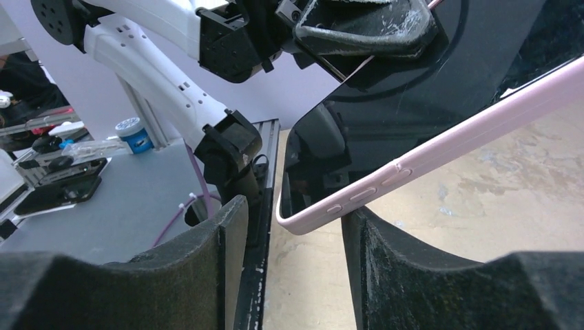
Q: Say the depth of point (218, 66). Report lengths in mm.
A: 305 mm.
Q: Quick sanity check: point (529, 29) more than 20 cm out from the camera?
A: No.
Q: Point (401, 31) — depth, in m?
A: 0.119 m.
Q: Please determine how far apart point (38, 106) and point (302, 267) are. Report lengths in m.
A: 1.590 m.
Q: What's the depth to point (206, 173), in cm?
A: 42.5 cm.
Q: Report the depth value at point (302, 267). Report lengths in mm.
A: 380 mm.
